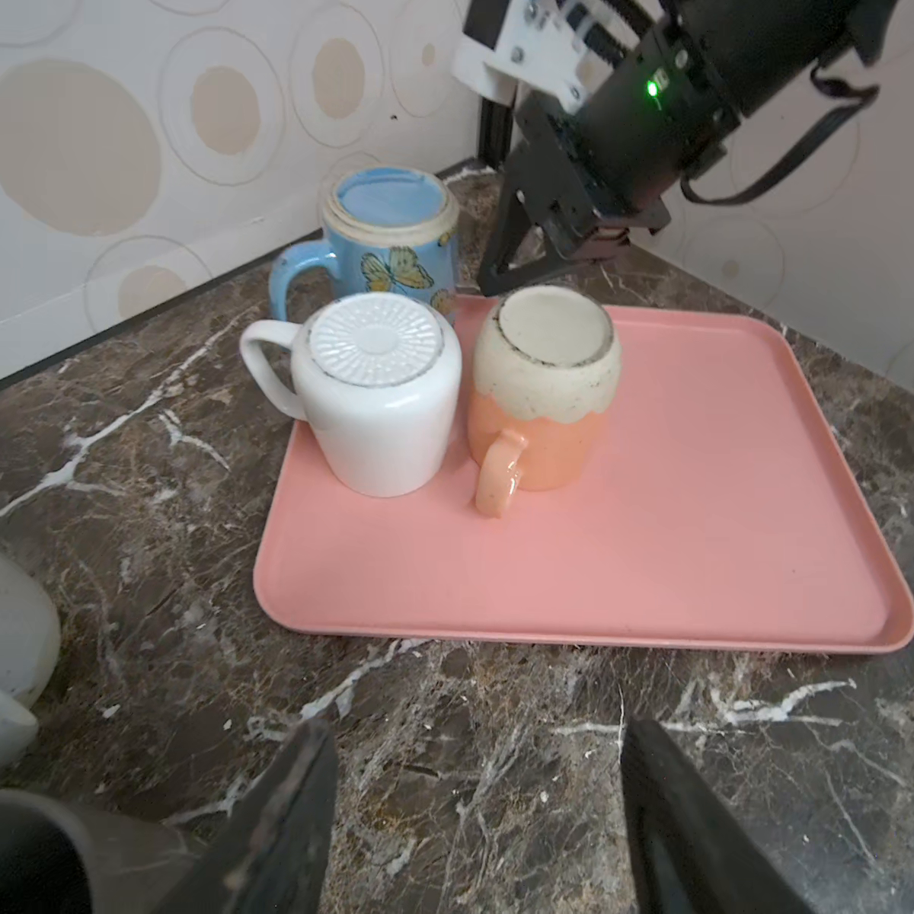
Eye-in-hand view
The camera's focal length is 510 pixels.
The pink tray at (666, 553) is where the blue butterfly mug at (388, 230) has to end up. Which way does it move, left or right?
right
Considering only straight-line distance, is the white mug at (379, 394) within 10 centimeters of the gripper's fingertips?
no
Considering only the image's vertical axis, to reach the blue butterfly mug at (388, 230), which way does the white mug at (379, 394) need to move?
up
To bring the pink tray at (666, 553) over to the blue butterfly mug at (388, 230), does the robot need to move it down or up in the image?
up
